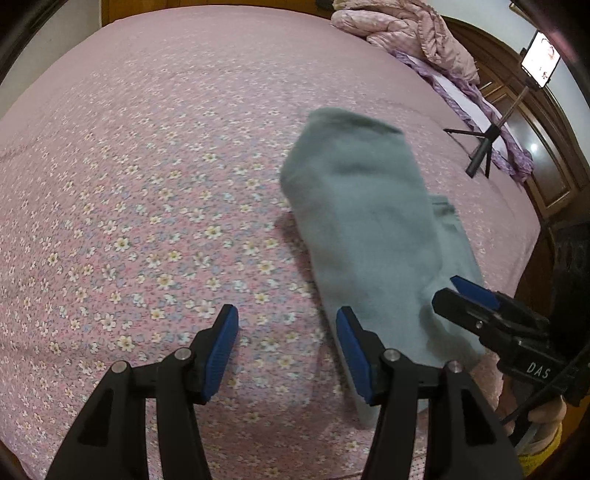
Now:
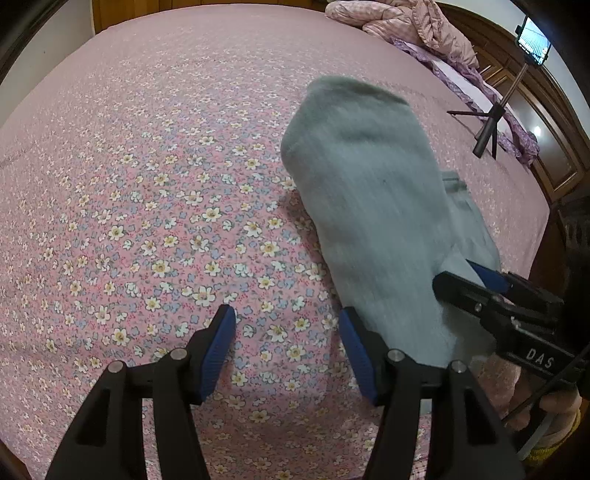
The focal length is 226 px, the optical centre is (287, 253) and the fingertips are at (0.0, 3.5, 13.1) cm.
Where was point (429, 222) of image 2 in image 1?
[415, 248]
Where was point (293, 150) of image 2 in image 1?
[291, 180]
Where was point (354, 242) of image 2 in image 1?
[342, 266]
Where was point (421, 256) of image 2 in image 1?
[405, 280]
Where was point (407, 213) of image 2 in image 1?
[393, 241]
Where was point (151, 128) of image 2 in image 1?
[156, 139]
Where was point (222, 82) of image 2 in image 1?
[225, 94]
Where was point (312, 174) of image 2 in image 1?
[307, 204]
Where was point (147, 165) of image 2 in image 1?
[152, 178]
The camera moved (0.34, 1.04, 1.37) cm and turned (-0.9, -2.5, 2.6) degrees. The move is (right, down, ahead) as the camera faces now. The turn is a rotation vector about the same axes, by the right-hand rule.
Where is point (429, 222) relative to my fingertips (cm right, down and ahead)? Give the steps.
Match in image 1: (415, 248)
Lens distortion: too large to triangulate
Depth: about 12.1 cm
Right of the camera: about 8.9 cm
Down from the camera: about -1.9 cm
Offset = (right, down, depth) - fingertips = (8.9, -1.9, 12.1) - (0.0, 3.5, 13.1) = (8.9, -5.4, -1.0) cm
Between the fingers? no
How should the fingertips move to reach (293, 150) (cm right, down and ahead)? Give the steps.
Match in image 1: (291, 180)
Lens distortion: too large to triangulate
Depth: about 11.5 cm
Right of the camera: about 0.3 cm
Down from the camera: about -5.6 cm
Offset = (right, down, depth) - fingertips = (0.3, -5.6, 11.5) - (0.0, 3.5, 13.1) = (0.3, -9.1, -1.6) cm
Between the fingers? no
